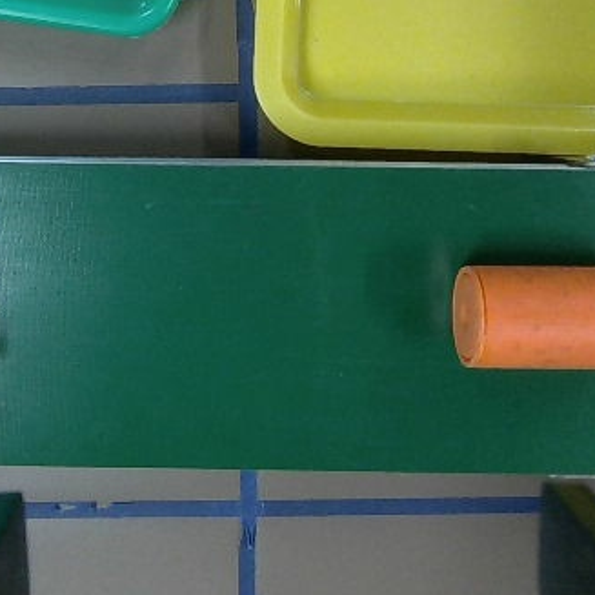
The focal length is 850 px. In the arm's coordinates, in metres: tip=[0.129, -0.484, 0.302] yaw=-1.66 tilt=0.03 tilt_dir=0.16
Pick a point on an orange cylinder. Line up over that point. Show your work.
Orange cylinder: at (521, 315)
Where the gripper would land: (246, 284)
Gap right in the picture ≈ 0.117 m
Gap up in the picture ≈ -0.011 m
Picture right, in the arm's axes = (cos(yaw), sin(yaw)) = (cos(-1.66), sin(-1.66)) = (-0.089, -0.996)
Picture up, in the arm's axes = (-sin(yaw), cos(yaw)) = (0.996, -0.089)
Move = gap right × picture right + gap up × picture up = 0.117 × (-0.089, -0.996) + (-0.011) × (0.996, -0.089) = (-0.021, -0.116) m
Target = tip + move = (0.129, -0.484) + (-0.021, -0.116) = (0.108, -0.600) m
Distance to move = √((-0.021)² + (-0.116)²) = 0.118 m
Already lined up (within 0.02 m)? 0.118 ≥ 0.02, so no
